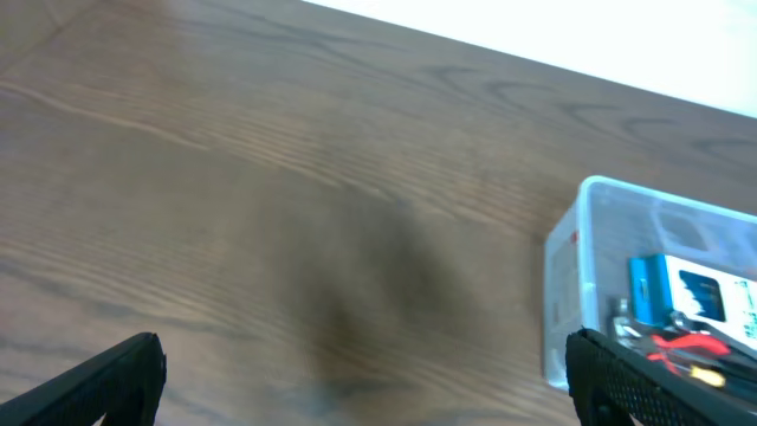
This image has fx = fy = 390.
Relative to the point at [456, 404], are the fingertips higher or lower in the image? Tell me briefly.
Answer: The fingertips are higher in the image.
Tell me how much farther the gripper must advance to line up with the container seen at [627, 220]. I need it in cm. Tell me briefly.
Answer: About 27.7 cm, forward only.
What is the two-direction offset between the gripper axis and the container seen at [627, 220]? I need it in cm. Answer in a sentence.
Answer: It's 25.2 cm to the right and 10.5 cm down.
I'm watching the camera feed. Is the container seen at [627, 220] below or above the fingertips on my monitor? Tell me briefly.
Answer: The container seen at [627, 220] appears above the fingertips in the photo.
